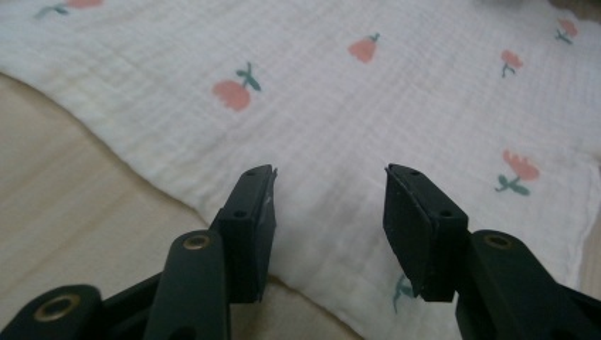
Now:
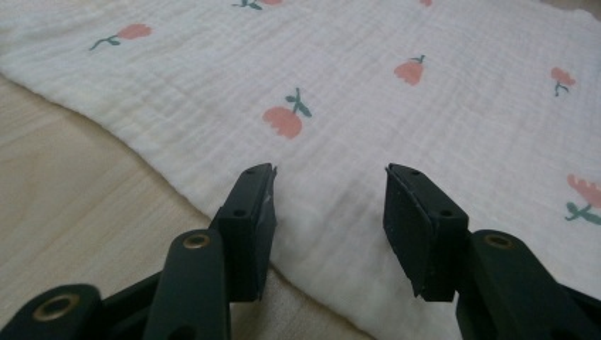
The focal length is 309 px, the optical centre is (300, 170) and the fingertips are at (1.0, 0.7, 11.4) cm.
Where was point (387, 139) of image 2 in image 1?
[333, 114]
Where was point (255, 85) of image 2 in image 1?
[207, 59]
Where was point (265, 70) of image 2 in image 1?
[219, 44]
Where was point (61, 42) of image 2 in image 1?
[4, 10]
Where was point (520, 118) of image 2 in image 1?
[466, 96]
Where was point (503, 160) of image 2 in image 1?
[445, 136]
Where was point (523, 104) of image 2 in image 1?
[471, 83]
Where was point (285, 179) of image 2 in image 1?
[230, 149]
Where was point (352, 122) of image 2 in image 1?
[300, 97]
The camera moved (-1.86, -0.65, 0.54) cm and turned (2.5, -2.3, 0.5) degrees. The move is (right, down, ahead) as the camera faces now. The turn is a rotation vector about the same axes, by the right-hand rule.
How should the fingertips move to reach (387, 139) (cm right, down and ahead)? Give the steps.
Match in image 1: (333, 114)
Lens distortion: small
With the camera's turn undone = (333, 114) rotated by (-2.5, 2.3, -0.5) degrees = (345, 127)
Parallax in x = 345 - 387 = -42 px
Pixels from centre = 345 - 300 = 45 px
Depth = (focal length * move right - pixels from centre * move ahead) / parallax = (309 * (-1.86) - 45 * 0.54) / (-42) = (-574.74 - 24.3) / (-42) = -599.04 / (-42) = 14.3 cm
Right of the camera = (x - centre x) * depth / focal length = (387 - 300) * 14.3 / 309 = 4.0 cm
Down from the camera = (y - centre y) * depth / focal length = (139 - 170) * 14.3 / 309 = -1.4 cm
From the fingertips = (right, down, depth) - fingertips = (4.0, -1.4, 14.3) - (1.0, 0.7, 11.4) = (3.0, -2.1, 2.9) cm
Would the fingertips close on that exact spot? no
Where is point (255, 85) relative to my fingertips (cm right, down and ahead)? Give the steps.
Match in image 1: (207, 59)
Lens distortion: small
With the camera's turn undone = (207, 59) rotated by (-2.5, 2.3, -0.5) degrees = (221, 76)
Parallax in x = 221 - 255 = -34 px
Pixels from centre = 221 - 300 = -79 px
Depth = (focal length * move right - pixels from centre * move ahead) / parallax = (309 * (-1.86) - (-79) * 0.54) / (-34) = (-574.74 - (-42.66)) / (-34) = -532.08 / (-34) = 15.6 cm
Right of the camera = (x - centre x) * depth / focal length = (255 - 300) * 15.6 / 309 = -2.3 cm
Down from the camera = (y - centre y) * depth / focal length = (85 - 170) * 15.6 / 309 = -4.3 cm
From the fingertips = (right, down, depth) - fingertips = (-2.3, -4.3, 15.6) - (1.0, 0.7, 11.4) = (-3.3, -5.0, 4.2) cm
Would the fingertips close on that exact spot? no
